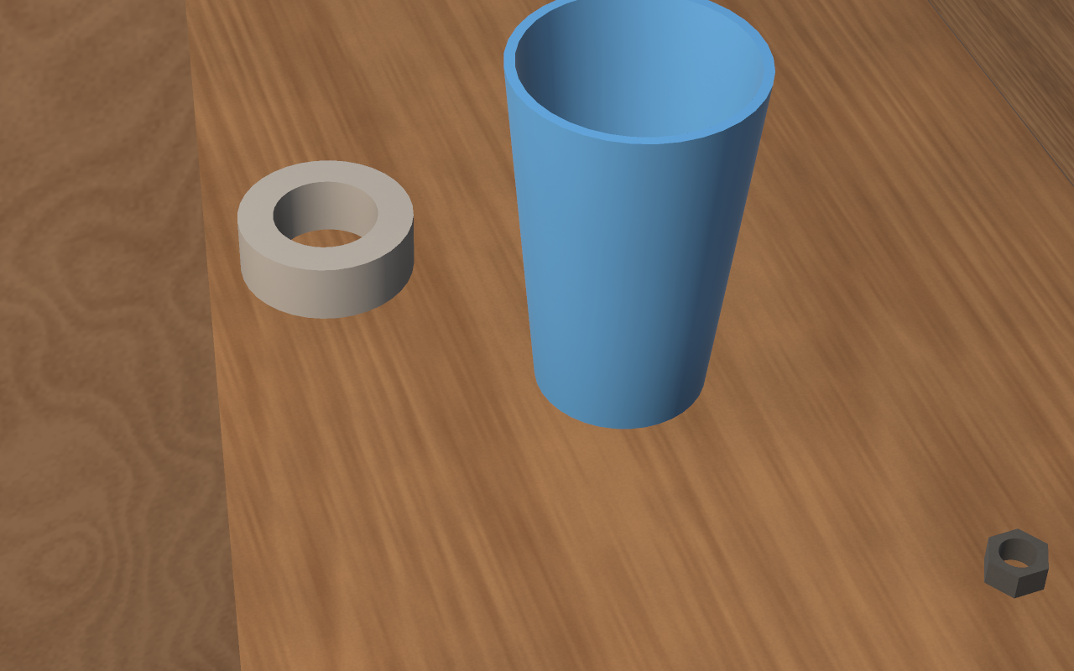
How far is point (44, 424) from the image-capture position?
0.53 meters

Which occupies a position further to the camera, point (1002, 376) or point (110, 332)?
point (1002, 376)

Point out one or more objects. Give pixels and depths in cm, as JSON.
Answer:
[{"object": "nut", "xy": [1020, 552], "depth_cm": 67.5}]

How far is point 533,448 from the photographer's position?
70.6cm

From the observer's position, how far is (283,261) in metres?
0.74

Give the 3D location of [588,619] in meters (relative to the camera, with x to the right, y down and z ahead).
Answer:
(0.014, 0.076, 0.657)

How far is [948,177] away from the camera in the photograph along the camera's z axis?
0.81m

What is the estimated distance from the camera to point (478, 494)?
0.69 metres

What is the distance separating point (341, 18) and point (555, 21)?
0.20 metres

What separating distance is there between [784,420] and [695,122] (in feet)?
0.30

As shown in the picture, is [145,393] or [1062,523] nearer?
[145,393]

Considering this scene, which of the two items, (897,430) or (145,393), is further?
(897,430)

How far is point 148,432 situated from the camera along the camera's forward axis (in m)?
0.55

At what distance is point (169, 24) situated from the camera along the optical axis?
0.48 metres

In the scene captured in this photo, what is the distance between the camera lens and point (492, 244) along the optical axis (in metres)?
0.77

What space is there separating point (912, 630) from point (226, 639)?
0.18 m

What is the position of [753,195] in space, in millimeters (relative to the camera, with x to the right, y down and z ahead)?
(70, -45, 796)

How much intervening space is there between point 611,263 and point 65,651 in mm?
183
